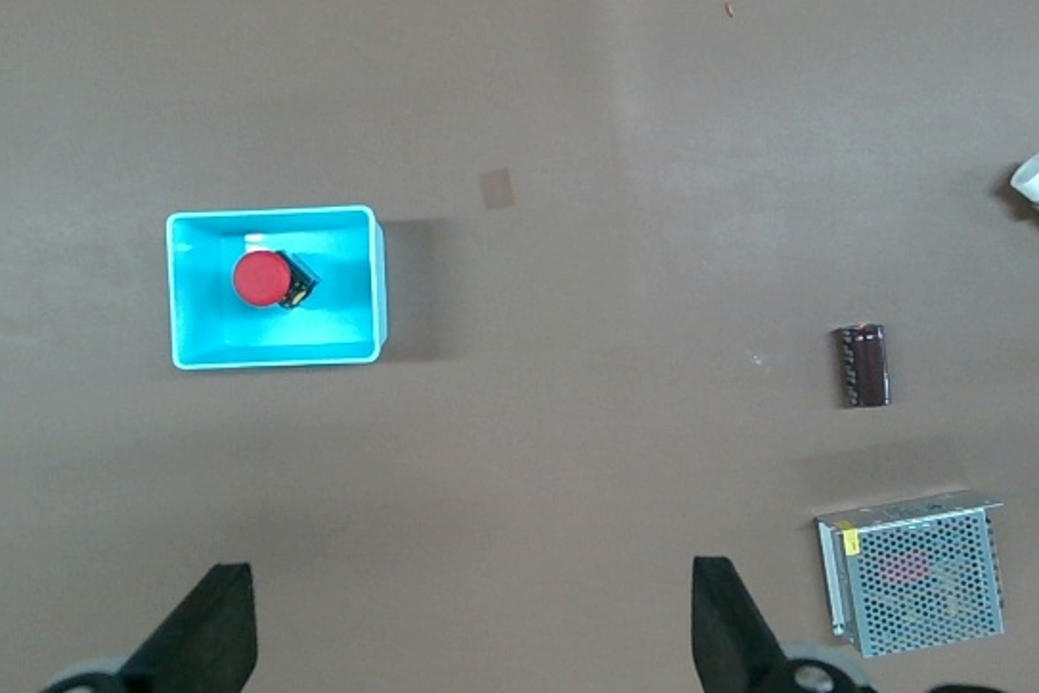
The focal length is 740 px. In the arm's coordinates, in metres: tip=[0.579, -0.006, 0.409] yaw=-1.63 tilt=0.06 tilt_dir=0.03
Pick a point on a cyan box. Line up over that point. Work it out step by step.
Cyan box: at (372, 278)
Spot straight below the gripper: (515, 364)
Offset right in the picture ≈ -0.098 m
Offset up in the picture ≈ 0.068 m
Picture right, in the arm's axes = (cos(yaw), sin(yaw)) = (cos(-1.63), sin(-1.63)) = (-0.059, -0.998)
Picture up, in the arm's axes = (-sin(yaw), cos(yaw)) = (0.998, -0.059)
Move = offset right * picture right + offset up * picture up = -0.098 * (-0.059, -0.998) + 0.068 * (0.998, -0.059) = (0.074, 0.094) m
New position = tip + move = (0.579, -0.006) + (0.074, 0.094) = (0.653, 0.088) m
Distance to move = sqrt(0.074^2 + 0.094^2) = 0.120 m
Lined up to begin with (within 0.02 m)? 0.120 >= 0.02, so no
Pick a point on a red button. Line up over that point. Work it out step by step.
Red button: at (263, 278)
Spot straight below the gripper: (515, 364)
Offset right in the picture ≈ -0.167 m
Offset up in the picture ≈ 0.069 m
Picture right, in the arm's axes = (cos(yaw), sin(yaw)) = (cos(-1.63), sin(-1.63)) = (-0.059, -0.998)
Picture up, in the arm's axes = (-sin(yaw), cos(yaw)) = (0.998, -0.059)
Move = offset right * picture right + offset up * picture up = -0.167 * (-0.059, -0.998) + 0.069 * (0.998, -0.059) = (0.079, 0.163) m
New position = tip + move = (0.579, -0.006) + (0.079, 0.163) = (0.658, 0.157) m
Distance to move = sqrt(0.079^2 + 0.163^2) = 0.181 m
Lined up to begin with (within 0.02 m)? 0.181 >= 0.02, so no
